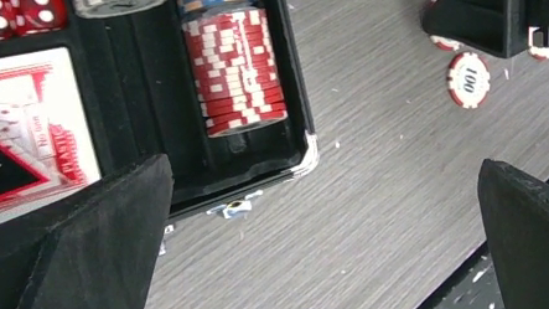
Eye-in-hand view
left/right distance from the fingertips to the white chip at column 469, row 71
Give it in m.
Right 0.101 m
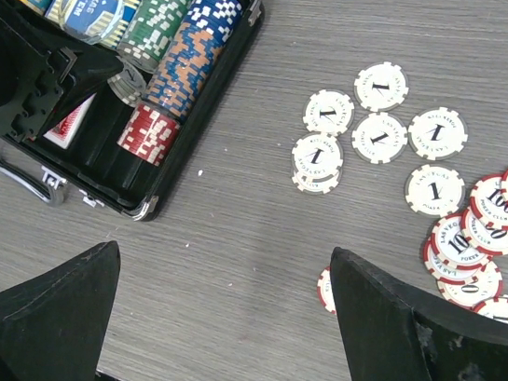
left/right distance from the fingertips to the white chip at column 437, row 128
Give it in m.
Right 0.154 m
